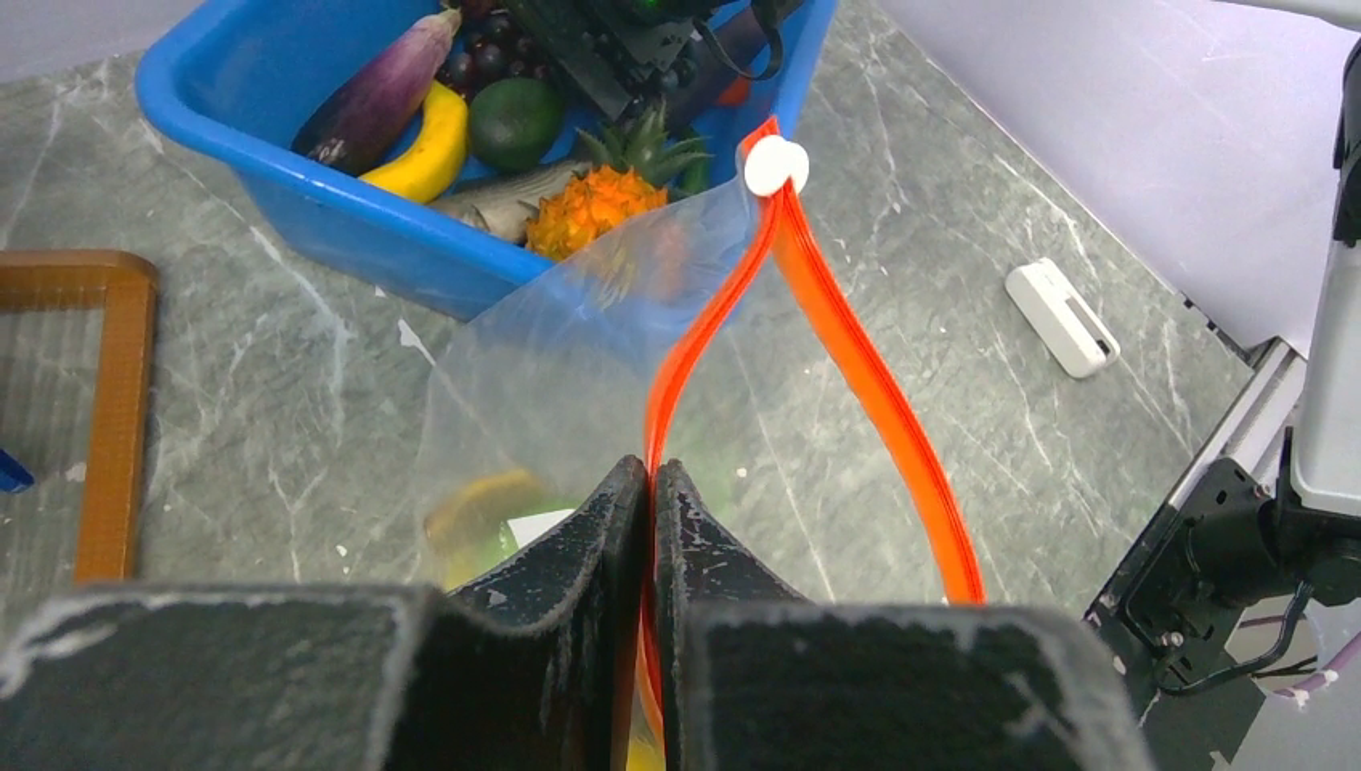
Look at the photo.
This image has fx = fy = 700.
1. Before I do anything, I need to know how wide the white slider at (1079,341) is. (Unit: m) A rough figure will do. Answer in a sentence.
The width across the white slider at (1079,341) works out to 0.05m.
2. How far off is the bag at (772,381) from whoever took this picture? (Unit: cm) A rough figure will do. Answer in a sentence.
Relative to the camera, the bag at (772,381) sits at a depth of 49cm.
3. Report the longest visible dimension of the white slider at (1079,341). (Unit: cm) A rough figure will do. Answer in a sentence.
The estimated length of the white slider at (1079,341) is 10cm.
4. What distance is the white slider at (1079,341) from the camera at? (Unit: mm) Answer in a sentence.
The z-distance from the camera to the white slider at (1079,341) is 555mm.
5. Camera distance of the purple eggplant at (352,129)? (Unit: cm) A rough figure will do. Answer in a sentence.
Measured from the camera, the purple eggplant at (352,129) is 43cm away.
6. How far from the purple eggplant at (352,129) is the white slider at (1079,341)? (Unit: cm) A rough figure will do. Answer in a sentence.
A string stretched from the white slider at (1079,341) to the purple eggplant at (352,129) would measure 55cm.
